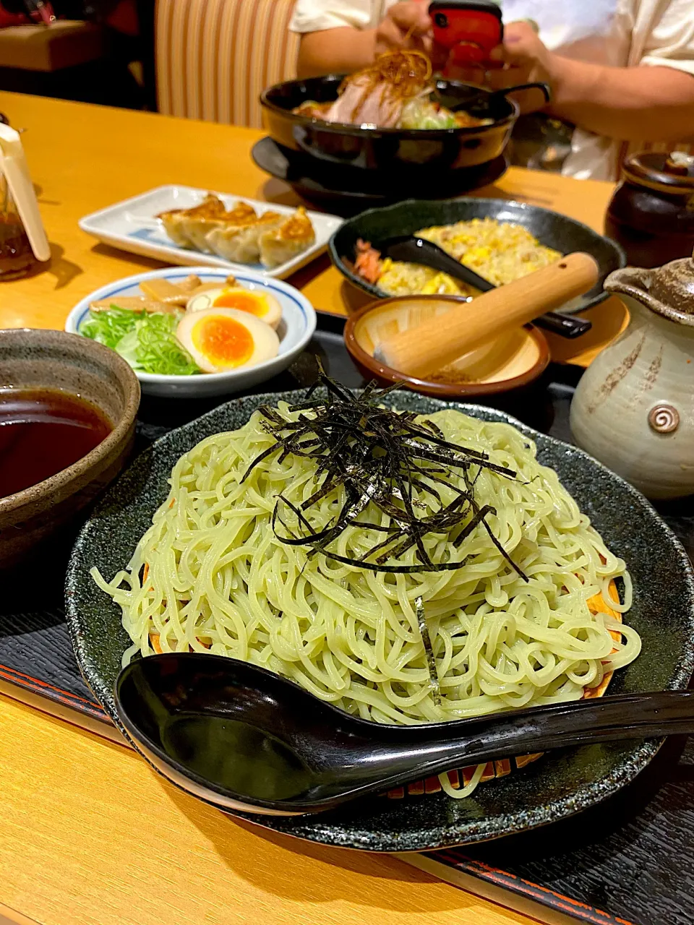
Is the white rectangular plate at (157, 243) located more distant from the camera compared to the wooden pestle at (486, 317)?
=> Yes.
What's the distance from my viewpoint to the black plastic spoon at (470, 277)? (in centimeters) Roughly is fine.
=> Maybe 56 centimeters.
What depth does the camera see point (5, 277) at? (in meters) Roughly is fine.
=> 0.60 meters or so.
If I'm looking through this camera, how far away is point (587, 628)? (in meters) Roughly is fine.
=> That's 0.36 meters.
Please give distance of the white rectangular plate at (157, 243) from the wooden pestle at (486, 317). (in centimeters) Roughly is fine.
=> They're about 27 centimeters apart.
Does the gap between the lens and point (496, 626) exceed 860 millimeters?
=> No.
